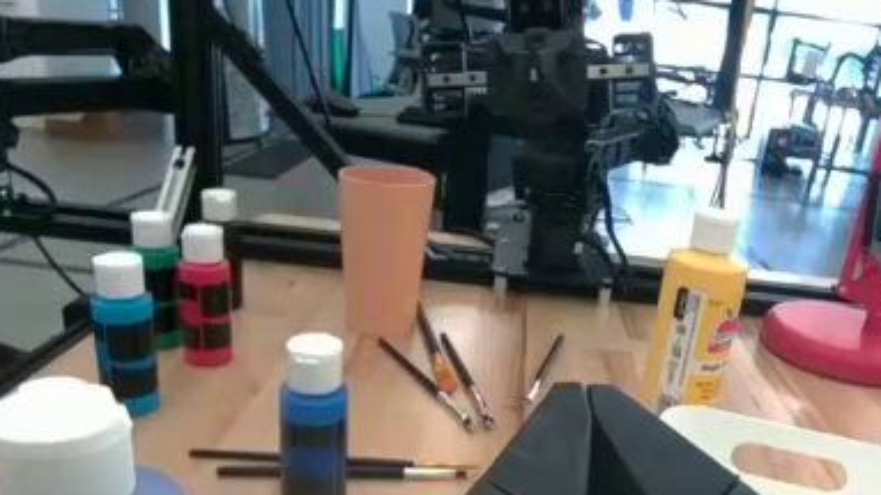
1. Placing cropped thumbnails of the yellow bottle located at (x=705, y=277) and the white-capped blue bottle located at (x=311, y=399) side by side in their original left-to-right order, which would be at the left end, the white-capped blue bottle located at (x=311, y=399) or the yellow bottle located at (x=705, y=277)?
the white-capped blue bottle
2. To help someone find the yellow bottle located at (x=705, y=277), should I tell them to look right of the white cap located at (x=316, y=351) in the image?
yes
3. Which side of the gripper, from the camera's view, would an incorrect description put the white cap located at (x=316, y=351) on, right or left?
right
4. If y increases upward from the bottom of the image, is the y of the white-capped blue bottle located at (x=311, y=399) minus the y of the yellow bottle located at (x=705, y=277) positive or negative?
negative
